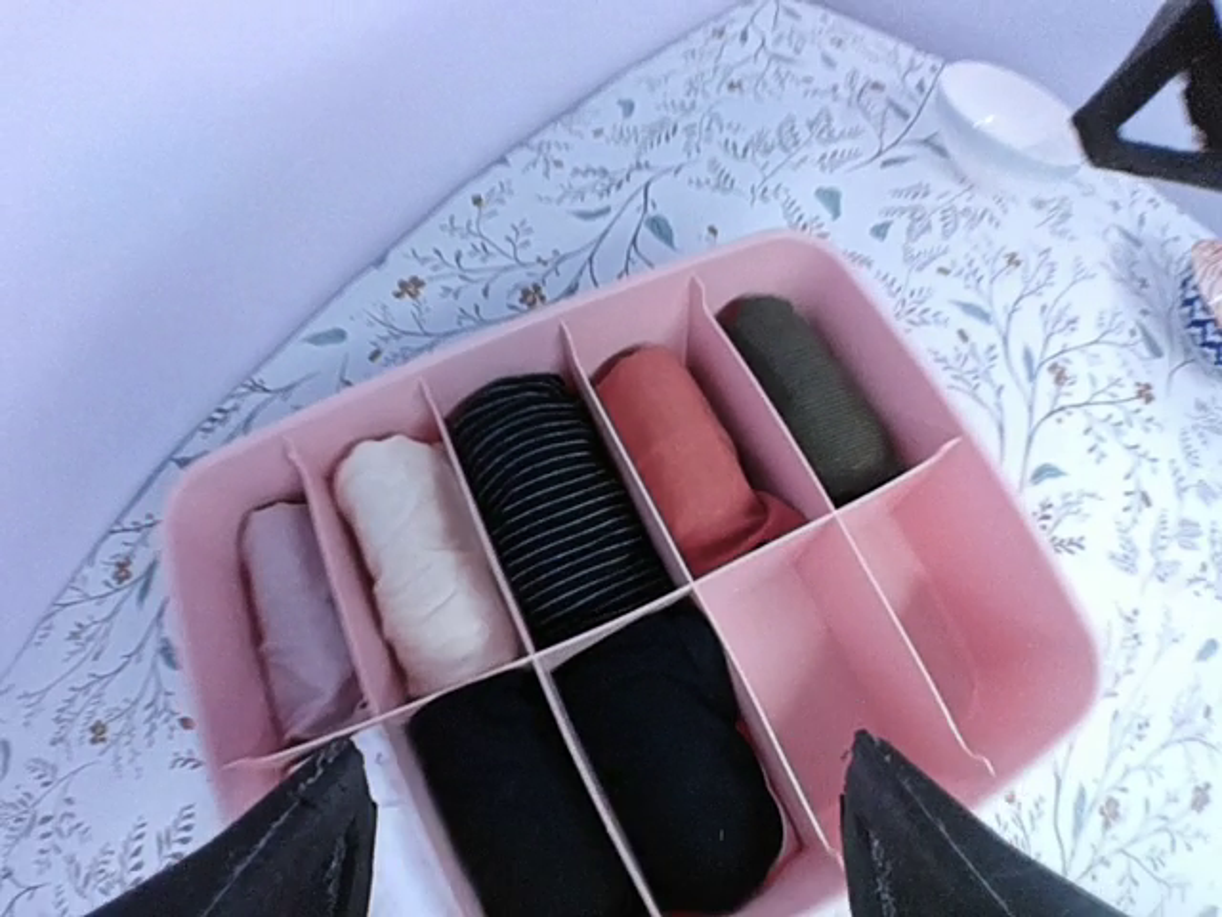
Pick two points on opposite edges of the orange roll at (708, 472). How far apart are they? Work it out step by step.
Real span ~ 9.8 cm
Opposite edges: (642, 346), (750, 551)
Span in pixels = sqrt((750 - 642)**2 + (551 - 346)**2) = 232 px
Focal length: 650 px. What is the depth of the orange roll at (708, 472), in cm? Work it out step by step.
Distance from the camera = focal length * real span / span in pixels = 650 * 9.8 / 232 = 27.5 cm
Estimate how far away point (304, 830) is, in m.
0.070
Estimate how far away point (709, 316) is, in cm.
26.6
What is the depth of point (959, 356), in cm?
33.4
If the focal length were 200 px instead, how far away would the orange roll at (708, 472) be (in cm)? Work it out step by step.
Distance from the camera = focal length * real span / span in pixels = 200 * 9.8 / 232 = 8.4 cm
